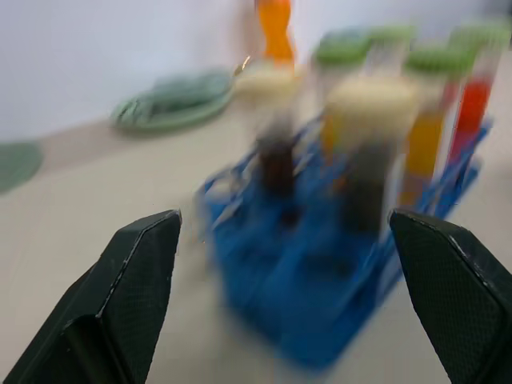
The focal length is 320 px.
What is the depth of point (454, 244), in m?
0.07
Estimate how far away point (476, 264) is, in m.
0.07
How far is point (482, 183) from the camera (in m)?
0.26
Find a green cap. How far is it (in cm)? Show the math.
Pixel: (434, 60)
Endpoints: (407, 57), (473, 62)
Size in pixels = √((473 − 407)² + (62 − 57)²) = 66 px
Physical size ≈ 3.3 cm
Depth = focal length × physical size / size in pixels = 320 × 3.3 / 66 = 16.0 cm
